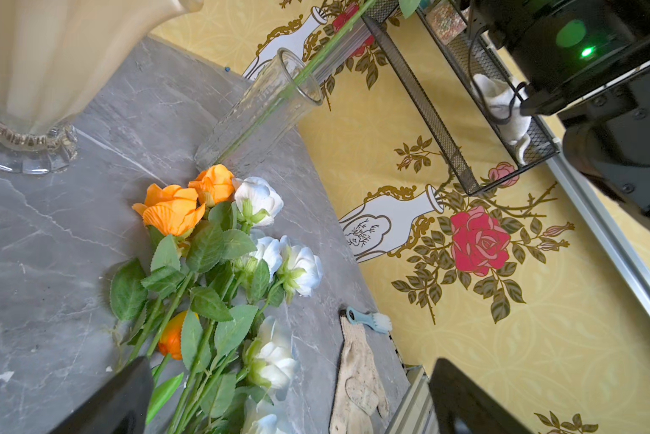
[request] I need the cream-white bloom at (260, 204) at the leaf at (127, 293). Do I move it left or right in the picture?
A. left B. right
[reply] A
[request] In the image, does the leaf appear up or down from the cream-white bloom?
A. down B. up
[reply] A
